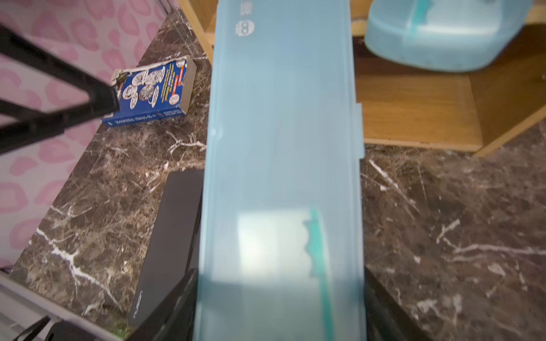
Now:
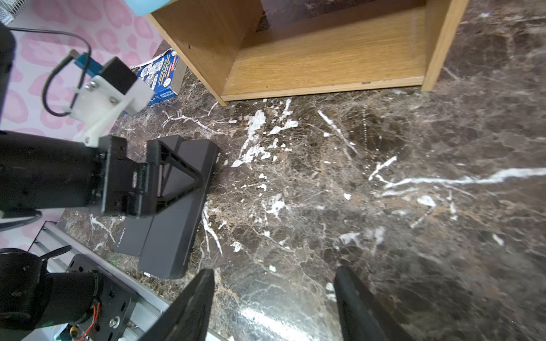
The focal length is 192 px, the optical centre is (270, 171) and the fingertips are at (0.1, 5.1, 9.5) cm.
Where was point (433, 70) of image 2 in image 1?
[496, 144]
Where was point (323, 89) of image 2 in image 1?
[378, 141]
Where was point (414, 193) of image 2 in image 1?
[483, 260]
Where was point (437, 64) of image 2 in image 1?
[504, 140]
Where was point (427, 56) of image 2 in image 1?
[482, 127]
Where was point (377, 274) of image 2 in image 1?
out of view
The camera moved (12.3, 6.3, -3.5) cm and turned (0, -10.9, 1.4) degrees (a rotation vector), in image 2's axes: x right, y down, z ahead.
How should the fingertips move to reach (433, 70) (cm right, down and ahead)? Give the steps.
Match in image 1: (496, 144)
Lens distortion: small
Corrected for the turn = (496, 144) rotated by (0, 10.9, -1.4) degrees = (609, 128)
Shift in x = 609 - 433 = 176 px
Pixels from centre = 609 - 270 = 339 px
Depth = (focal length * move right - pixels from centre * move ahead) / shift = (192 * 12.3 - 339 * (-3.5)) / 176 = (2361.6 - (-1186.5)) / 176 = 3548.1 / 176 = 20.2 cm
Right of the camera ~ 17.3 cm
Down from the camera ~ -10.0 cm
From the fingertips = (right, down, depth) - fingertips = (17.3, -10.0, 20.2) - (0.1, 5.1, 9.5) = (17.2, -15.1, 10.7) cm
Between the fingers? no
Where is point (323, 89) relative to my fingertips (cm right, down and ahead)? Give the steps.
Match in image 1: (378, 141)
Lens distortion: small
Corrected for the turn = (378, 141) rotated by (0, 10.9, -1.4) degrees = (432, 133)
Shift in x = 432 - 323 = 109 px
Pixels from centre = 432 - 270 = 162 px
Depth = (focal length * move right - pixels from centre * move ahead) / shift = (192 * 12.3 - 162 * (-3.5)) / 109 = (2361.6 - (-567)) / 109 = 2928.6 / 109 = 26.9 cm
Right of the camera ~ 7.5 cm
Down from the camera ~ -10.8 cm
From the fingertips = (right, down, depth) - fingertips = (7.5, -10.8, 26.9) - (0.1, 5.1, 9.5) = (7.4, -15.9, 17.4) cm
Between the fingers? no
